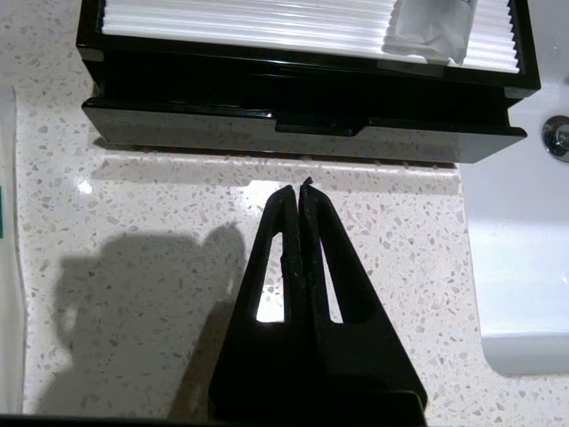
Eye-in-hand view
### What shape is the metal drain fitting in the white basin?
Round

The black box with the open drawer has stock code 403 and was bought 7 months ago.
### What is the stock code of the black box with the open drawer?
The stock code of the black box is 403.

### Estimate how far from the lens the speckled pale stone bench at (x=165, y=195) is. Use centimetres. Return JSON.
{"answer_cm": 22.0}

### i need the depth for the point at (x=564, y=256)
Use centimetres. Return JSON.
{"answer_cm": 42.0}

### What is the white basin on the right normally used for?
It is normally used for washing things, such as hands, with water that then drains away.

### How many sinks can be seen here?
Just one

